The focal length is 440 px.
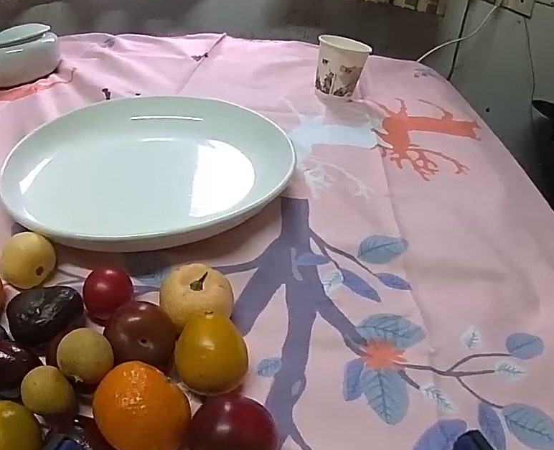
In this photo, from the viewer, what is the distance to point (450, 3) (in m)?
1.131

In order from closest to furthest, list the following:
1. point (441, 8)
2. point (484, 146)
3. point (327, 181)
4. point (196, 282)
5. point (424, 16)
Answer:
point (196, 282) → point (327, 181) → point (484, 146) → point (441, 8) → point (424, 16)

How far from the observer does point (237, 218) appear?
0.981 feet

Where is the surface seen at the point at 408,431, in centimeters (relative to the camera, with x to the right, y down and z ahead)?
(7.0, 10.5, 20.5)

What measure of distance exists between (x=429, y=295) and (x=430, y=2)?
3.421 feet

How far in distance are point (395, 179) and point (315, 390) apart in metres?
0.258

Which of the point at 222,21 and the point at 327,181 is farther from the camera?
the point at 222,21

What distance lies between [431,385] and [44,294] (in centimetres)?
23.3

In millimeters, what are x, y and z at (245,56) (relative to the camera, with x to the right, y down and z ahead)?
(-53, -294, 727)

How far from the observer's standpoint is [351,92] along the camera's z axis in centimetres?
60.4

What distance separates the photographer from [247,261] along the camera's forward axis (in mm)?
309

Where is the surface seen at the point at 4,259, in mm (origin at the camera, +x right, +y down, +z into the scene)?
(-181, 15, 255)

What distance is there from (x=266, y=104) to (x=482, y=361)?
0.419 meters

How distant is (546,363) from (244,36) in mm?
1228

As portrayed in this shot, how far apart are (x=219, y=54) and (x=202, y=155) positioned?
38.2 centimetres

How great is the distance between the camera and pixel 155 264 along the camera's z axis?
29.5 centimetres

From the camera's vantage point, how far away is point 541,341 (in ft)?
0.871

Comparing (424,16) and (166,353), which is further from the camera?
(424,16)

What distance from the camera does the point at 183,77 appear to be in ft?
2.056

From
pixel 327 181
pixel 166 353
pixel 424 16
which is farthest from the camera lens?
pixel 424 16

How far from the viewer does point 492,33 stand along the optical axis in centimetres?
116.2

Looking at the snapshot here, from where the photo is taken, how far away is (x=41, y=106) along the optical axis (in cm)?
51.3

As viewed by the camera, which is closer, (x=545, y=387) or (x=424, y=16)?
(x=545, y=387)
